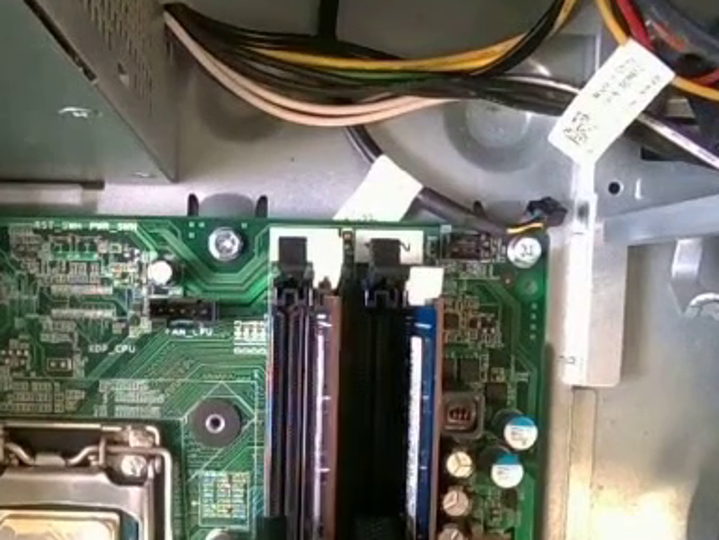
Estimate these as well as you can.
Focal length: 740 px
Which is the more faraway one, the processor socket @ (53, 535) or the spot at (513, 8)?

The spot at (513, 8).

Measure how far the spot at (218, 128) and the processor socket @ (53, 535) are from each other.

Roughly 10.8 cm.

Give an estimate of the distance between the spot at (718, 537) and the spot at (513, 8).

Roughly 15.0 cm.

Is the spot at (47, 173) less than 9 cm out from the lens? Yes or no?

No.

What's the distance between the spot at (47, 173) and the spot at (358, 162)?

Roughly 7.5 cm.

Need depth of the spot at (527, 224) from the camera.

Roughly 18.3 cm.

